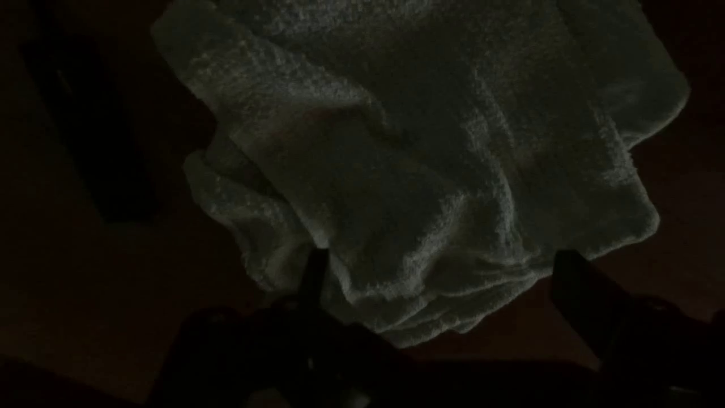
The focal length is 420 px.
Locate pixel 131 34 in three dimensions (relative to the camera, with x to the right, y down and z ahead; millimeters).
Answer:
(-105, -77, 187)

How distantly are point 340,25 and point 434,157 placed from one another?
0.070 metres

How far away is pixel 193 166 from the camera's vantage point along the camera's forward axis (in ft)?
0.674

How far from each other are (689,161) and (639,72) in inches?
2.78

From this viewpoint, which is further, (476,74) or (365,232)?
(365,232)

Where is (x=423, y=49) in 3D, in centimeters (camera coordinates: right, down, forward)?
(2.5, -6.5, 17.1)

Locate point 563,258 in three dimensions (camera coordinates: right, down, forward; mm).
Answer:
(75, 19, 156)

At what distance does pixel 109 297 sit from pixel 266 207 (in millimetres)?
146

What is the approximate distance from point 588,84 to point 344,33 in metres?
0.107

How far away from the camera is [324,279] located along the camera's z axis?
0.139 meters

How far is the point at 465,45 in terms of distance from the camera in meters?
0.171

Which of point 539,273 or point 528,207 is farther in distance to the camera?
point 539,273

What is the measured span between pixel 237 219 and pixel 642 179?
21.2 cm

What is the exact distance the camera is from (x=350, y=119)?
0.611ft

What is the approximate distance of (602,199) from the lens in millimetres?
206

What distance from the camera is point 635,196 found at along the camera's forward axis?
20.6 cm

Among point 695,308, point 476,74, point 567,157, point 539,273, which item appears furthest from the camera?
point 695,308

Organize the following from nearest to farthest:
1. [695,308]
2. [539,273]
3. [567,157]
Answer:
[567,157] < [539,273] < [695,308]

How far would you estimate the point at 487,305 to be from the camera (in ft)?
0.806

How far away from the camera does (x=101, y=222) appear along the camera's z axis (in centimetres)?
24.0

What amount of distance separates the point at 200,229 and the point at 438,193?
13.9 cm

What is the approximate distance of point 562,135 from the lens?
0.625 feet

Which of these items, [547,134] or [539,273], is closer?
[547,134]
